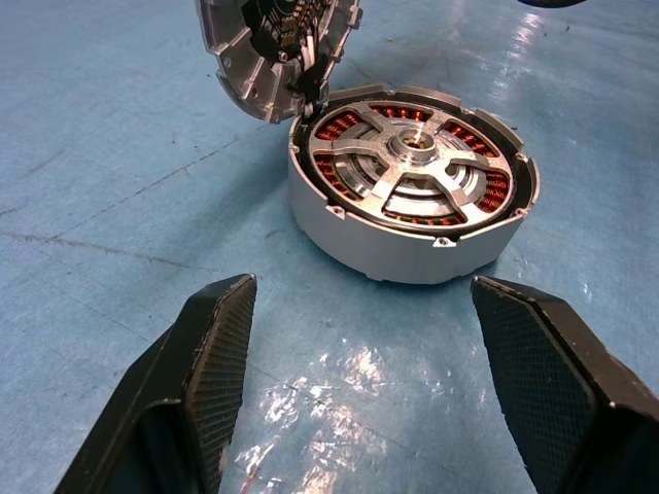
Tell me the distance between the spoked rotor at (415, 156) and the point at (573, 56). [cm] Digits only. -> 24.1
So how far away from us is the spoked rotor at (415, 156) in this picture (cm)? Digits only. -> 14.3
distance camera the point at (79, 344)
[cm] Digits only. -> 11.6
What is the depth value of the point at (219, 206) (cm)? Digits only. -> 15.8
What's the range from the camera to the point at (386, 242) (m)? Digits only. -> 0.124
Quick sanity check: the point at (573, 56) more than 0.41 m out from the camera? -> no
